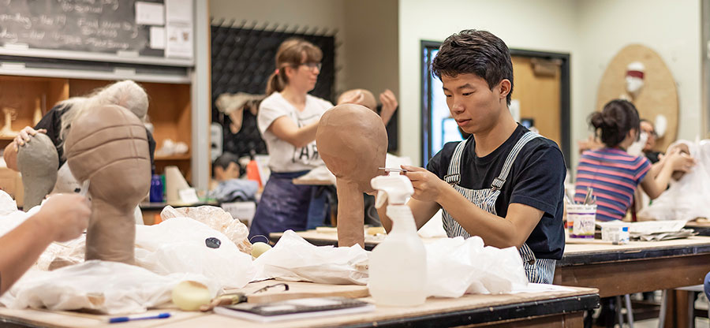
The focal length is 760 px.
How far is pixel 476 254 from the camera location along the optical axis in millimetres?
1448

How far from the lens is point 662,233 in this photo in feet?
9.62

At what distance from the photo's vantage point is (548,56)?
745 cm

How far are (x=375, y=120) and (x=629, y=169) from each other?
8.19 feet

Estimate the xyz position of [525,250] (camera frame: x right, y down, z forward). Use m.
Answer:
(0.43, 0.22, 1.90)

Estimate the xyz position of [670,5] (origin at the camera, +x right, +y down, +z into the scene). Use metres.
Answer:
(2.79, -1.40, 6.68)

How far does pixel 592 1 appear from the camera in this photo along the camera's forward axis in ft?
24.6

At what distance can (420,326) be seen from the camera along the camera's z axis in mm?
1266

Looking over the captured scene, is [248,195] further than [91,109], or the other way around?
[248,195]

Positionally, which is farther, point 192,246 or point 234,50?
point 234,50

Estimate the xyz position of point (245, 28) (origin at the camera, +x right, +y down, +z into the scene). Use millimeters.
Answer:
(-967, -1197, 6684)

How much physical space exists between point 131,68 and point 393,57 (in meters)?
2.28

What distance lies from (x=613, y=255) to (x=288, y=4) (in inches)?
202

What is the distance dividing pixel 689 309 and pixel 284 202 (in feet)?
6.64

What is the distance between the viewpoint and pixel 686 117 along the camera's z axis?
6.58m

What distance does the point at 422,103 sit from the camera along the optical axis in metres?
6.61

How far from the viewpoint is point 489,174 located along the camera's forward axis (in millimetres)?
2002

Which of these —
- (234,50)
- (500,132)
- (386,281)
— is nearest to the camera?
(386,281)

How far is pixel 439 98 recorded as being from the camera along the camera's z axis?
6.87 meters

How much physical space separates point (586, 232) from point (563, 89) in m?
5.01

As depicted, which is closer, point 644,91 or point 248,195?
point 248,195

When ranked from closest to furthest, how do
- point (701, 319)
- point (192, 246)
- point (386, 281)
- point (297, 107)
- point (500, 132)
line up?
point (386, 281) → point (192, 246) → point (500, 132) → point (297, 107) → point (701, 319)

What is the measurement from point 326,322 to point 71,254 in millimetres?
685
